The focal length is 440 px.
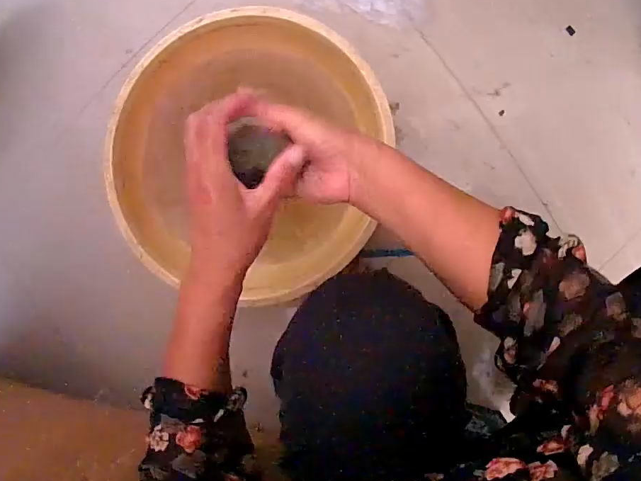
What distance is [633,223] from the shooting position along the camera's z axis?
67.6cm

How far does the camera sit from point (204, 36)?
487 millimetres

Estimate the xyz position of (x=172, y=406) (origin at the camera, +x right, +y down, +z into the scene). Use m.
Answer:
(-0.131, 0.135, 0.338)

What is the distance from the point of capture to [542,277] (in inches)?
10.93

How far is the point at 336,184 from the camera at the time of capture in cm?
37.0

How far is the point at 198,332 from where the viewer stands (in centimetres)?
33.4

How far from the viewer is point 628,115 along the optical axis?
0.63 m

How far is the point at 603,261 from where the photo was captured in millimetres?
693

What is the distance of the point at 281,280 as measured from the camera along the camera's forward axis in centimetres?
56.7

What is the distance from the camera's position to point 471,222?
0.32 m

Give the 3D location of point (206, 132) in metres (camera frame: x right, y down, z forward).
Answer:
(-0.091, -0.084, 0.327)

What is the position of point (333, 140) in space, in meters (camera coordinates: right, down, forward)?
(0.009, -0.082, 0.352)
